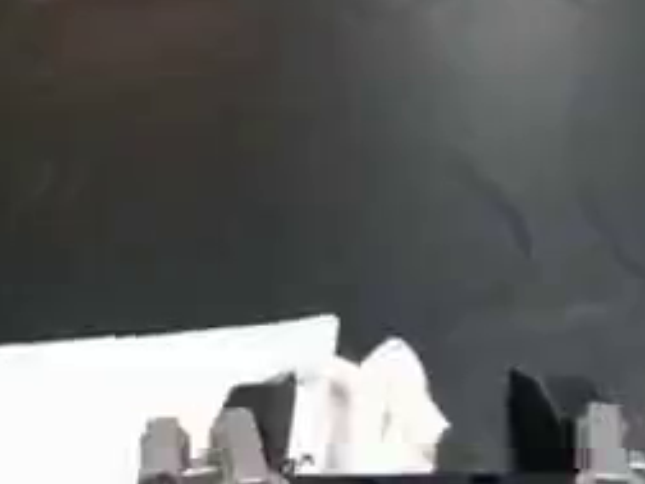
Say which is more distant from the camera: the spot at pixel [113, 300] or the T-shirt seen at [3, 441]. the spot at pixel [113, 300]
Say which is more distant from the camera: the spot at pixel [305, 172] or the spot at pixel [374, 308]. the spot at pixel [305, 172]
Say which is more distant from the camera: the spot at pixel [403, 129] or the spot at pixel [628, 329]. the spot at pixel [403, 129]
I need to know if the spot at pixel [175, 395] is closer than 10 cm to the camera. no
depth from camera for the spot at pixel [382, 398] 22.4 cm
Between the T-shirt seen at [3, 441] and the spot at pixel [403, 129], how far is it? 18.3 cm
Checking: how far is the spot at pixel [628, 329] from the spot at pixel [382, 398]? 7.4 cm
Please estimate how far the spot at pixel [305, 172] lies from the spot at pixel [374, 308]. 8.2 cm
